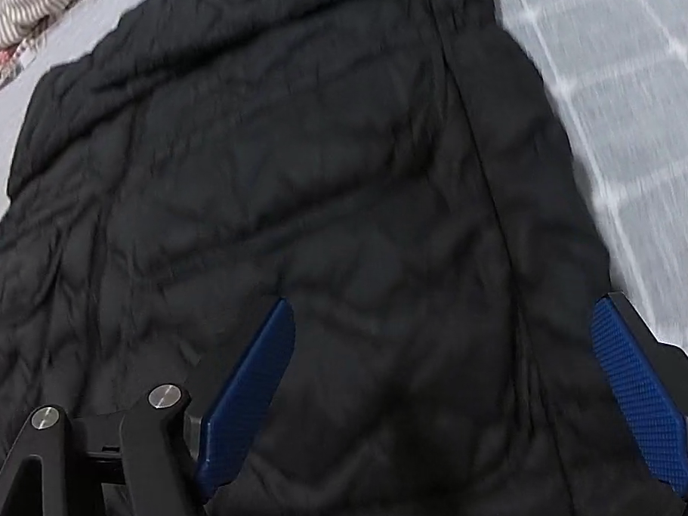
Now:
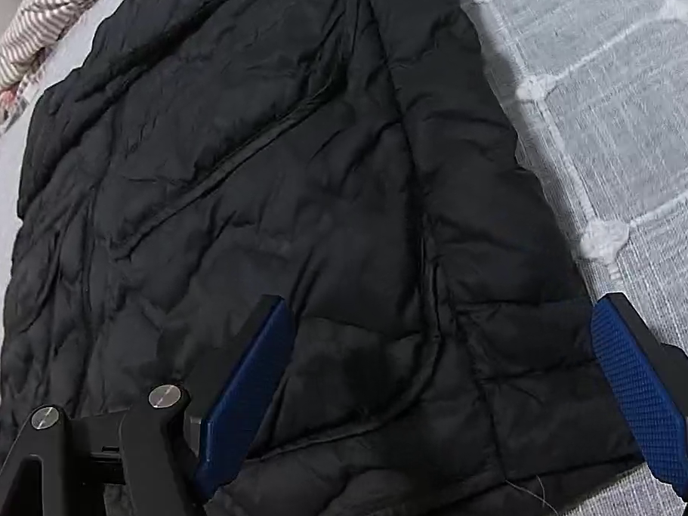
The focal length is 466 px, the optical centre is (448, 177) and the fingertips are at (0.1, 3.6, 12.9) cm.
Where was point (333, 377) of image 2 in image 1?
[424, 454]
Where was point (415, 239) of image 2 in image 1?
[514, 337]
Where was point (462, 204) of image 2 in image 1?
[555, 309]
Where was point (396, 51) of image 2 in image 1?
[489, 144]
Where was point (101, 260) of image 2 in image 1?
[117, 278]
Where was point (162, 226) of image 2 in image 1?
[212, 270]
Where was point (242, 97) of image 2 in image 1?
[318, 154]
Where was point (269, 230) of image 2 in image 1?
[354, 305]
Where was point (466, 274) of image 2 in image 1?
[558, 373]
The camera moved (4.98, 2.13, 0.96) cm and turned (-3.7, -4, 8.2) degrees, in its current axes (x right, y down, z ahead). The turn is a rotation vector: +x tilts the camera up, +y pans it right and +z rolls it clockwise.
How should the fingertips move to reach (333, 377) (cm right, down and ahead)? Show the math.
Same point in image 1: (424, 454)
Lens distortion: noticeable, but triangulation still works here
With the camera's turn undone = (424, 454) rotated by (3.7, 4, -8.2) degrees = (493, 414)
Shift in x = 493 - 333 = 160 px
Pixels from centre = 493 - 448 = 45 px
Depth = (focal length * move right - pixels from centre * move ahead) / shift = (466 * 4.98 - 45 * 0.96) / 160 = (2320.68 - 43.2) / 160 = 2277.48 / 160 = 14.2 cm
Right of the camera ≈ -3.8 cm
Down from the camera ≈ 6.7 cm
From the fingertips = (right, down, depth) - fingertips = (-3.8, 6.7, 14.2) - (0.1, 3.6, 12.9) = (-3.9, 3.1, 1.3) cm
Would the fingertips close on that exact spot? no
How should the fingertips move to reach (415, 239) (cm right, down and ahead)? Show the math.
Same point in image 1: (514, 337)
Lens distortion: small
With the camera's turn undone = (514, 337) rotated by (3.7, 4, -8.2) degrees = (566, 293)
Shift in x = 566 - 415 = 151 px
Pixels from centre = 566 - 448 = 118 px
Depth = (focal length * move right - pixels from centre * move ahead) / shift = (466 * 4.98 - 118 * 0.96) / 151 = (2320.68 - 113.28) / 151 = 2207.4 / 151 = 14.6 cm
Right of the camera = (x - centre x) * depth / focal length = (415 - 448) * 14.6 / 466 = -1.0 cm
Down from the camera = (y - centre y) * depth / focal length = (239 - 177) * 14.6 / 466 = 1.9 cm
From the fingertips = (right, down, depth) - fingertips = (-1.0, 1.9, 14.6) - (0.1, 3.6, 12.9) = (-1.1, -1.7, 1.7) cm
Would the fingertips close on that exact spot? no
